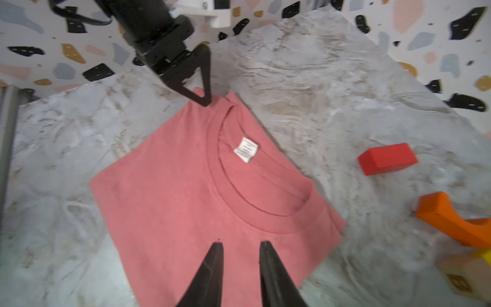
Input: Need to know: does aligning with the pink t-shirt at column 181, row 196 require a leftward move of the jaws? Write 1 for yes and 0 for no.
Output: 1
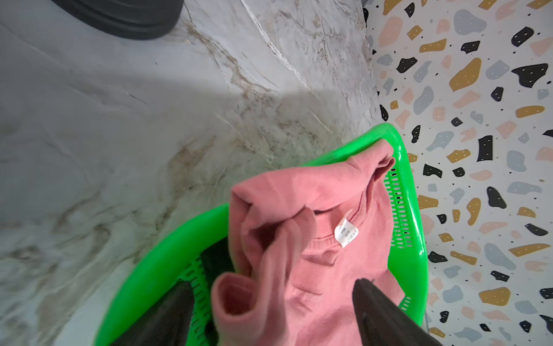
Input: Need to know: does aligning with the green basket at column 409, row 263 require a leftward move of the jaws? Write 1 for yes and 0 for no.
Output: 0
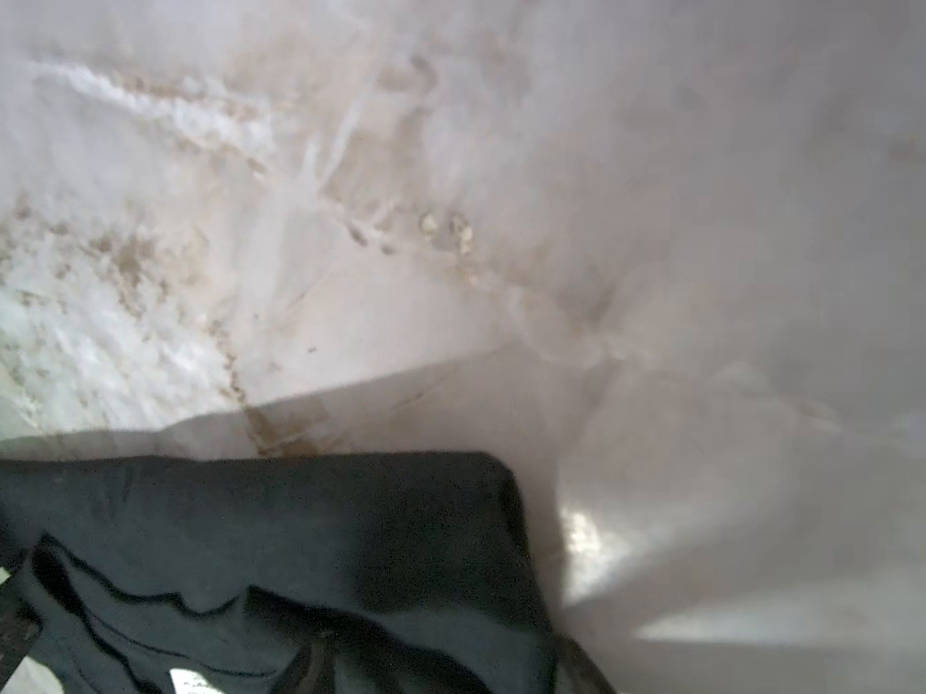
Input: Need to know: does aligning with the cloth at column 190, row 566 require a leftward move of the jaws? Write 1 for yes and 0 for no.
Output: 1
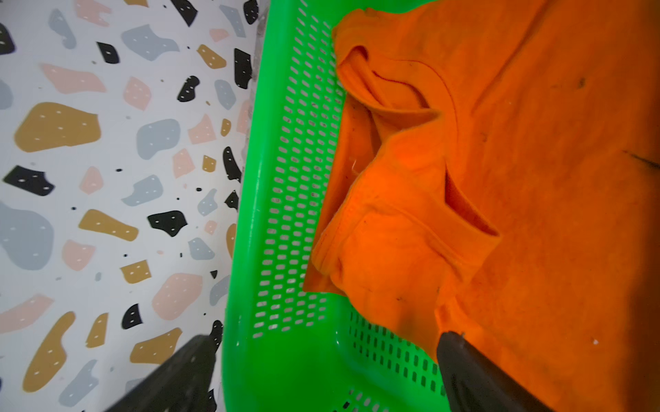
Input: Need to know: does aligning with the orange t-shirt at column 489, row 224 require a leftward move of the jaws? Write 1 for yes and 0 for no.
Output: 0
